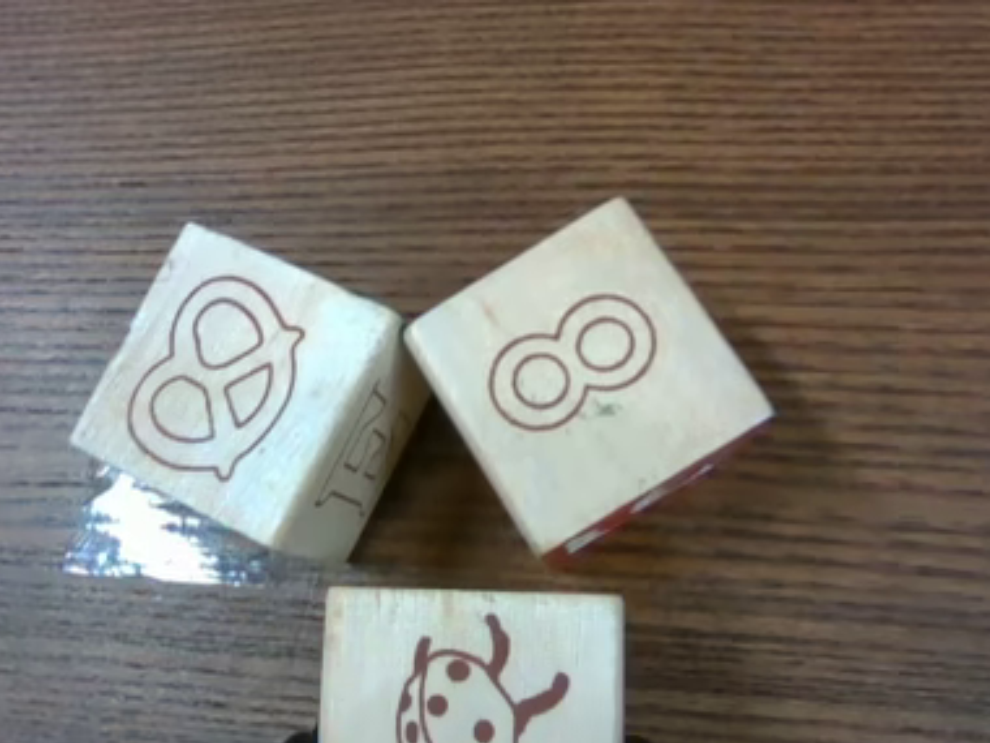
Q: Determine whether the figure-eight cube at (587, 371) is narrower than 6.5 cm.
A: yep
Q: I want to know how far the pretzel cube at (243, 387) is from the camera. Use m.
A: Close to 0.097 m.
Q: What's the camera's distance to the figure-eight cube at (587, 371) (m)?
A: I'd estimate 0.093 m.
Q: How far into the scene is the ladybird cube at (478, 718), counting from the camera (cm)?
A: Estimated at 8.3 cm.
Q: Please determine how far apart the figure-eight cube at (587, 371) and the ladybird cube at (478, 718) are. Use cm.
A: Best guess: 3.8 cm.
